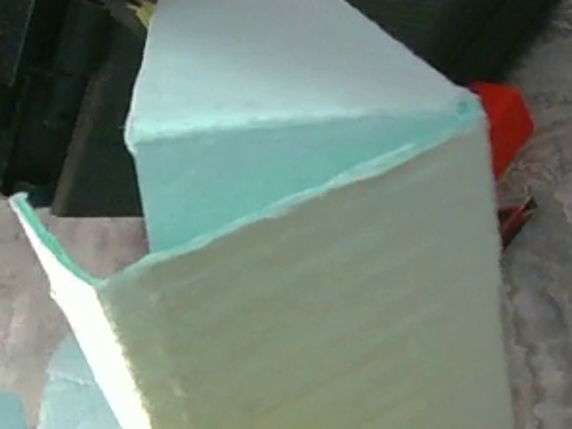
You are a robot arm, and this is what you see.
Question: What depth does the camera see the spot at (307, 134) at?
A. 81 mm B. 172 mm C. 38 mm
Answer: A

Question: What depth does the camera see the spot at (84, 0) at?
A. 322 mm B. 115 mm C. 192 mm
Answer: C

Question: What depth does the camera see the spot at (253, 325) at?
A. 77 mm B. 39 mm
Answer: A

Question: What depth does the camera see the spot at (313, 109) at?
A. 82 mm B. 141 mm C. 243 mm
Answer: A

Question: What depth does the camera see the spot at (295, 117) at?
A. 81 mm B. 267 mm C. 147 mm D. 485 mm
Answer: A

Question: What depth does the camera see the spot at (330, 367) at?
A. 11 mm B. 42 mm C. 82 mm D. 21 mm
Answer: C

